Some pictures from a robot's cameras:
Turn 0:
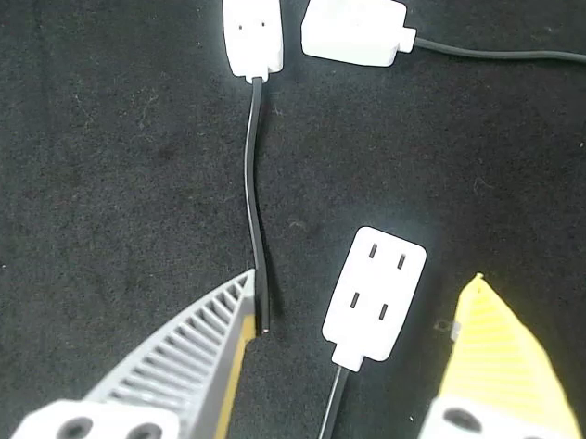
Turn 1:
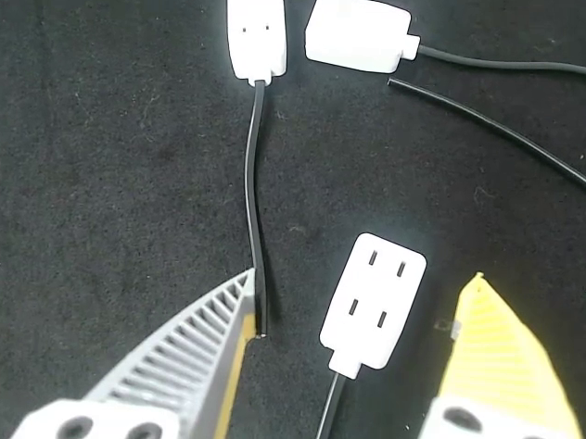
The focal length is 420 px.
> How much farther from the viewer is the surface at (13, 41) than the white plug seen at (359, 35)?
by 34 mm
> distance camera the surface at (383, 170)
Estimated at 202 mm.
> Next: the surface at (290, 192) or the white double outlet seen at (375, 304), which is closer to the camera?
Going with the white double outlet seen at (375, 304).
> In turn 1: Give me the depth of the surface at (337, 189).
The camera is 200 mm from the surface at (337, 189).
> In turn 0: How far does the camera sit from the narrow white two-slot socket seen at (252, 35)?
Looks like 204 mm.
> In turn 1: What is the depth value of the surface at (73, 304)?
Depth: 191 mm.
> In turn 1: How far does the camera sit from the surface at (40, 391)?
The surface at (40, 391) sits about 181 mm away.
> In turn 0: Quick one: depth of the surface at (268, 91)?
Estimated at 218 mm.
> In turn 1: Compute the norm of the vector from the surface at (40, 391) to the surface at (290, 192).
I'd say 141 mm.
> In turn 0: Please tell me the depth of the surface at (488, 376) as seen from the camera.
Close to 99 mm.
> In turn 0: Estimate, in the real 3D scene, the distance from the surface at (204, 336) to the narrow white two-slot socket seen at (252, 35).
Around 157 mm, point to point.
